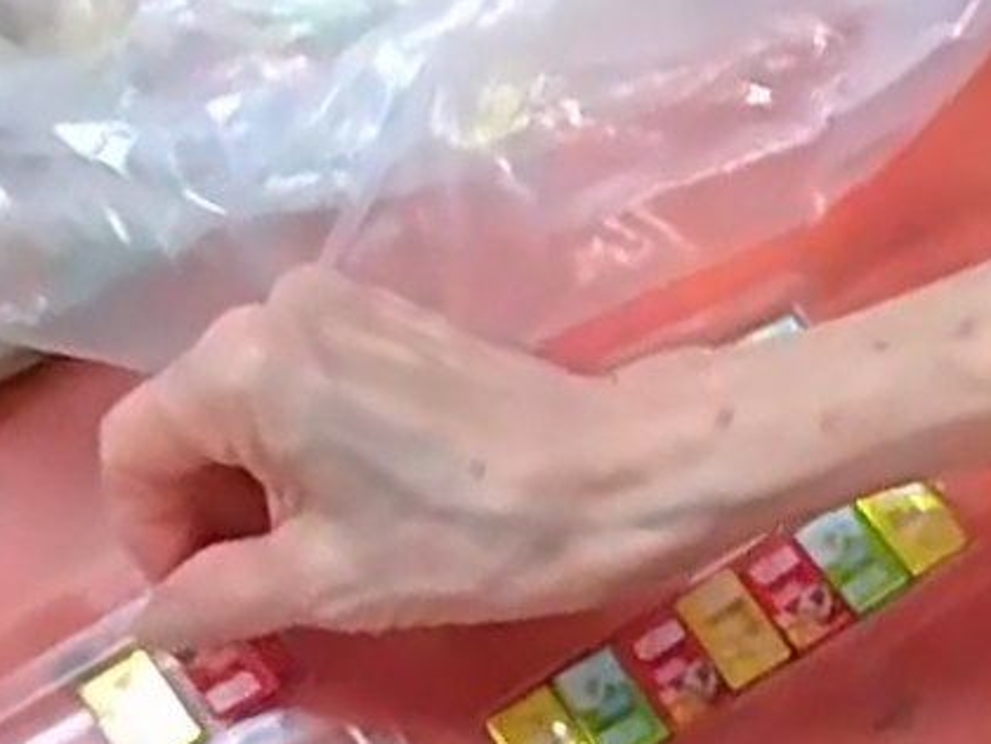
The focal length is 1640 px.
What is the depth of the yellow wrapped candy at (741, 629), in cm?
37.8
